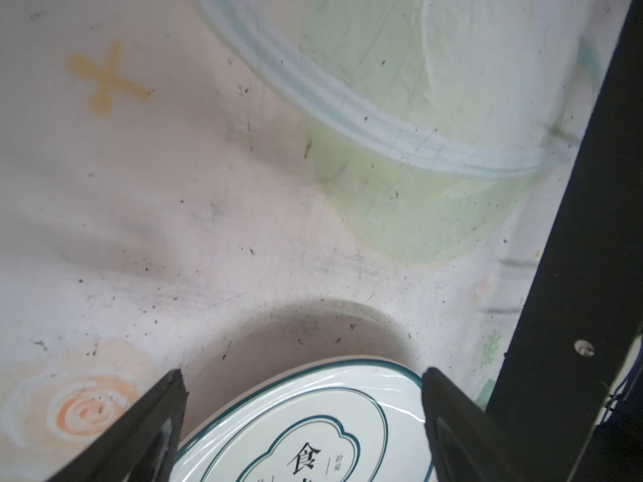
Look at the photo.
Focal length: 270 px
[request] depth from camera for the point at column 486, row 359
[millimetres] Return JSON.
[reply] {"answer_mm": 244}
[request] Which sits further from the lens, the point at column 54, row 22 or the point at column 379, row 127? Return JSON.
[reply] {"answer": "point at column 379, row 127"}
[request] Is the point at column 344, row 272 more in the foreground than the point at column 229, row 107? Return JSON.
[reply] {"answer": false}
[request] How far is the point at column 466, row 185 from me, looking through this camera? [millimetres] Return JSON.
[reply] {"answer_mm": 176}
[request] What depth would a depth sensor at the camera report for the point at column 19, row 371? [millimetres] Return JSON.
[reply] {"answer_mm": 103}
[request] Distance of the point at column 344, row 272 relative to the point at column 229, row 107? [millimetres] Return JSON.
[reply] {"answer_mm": 98}
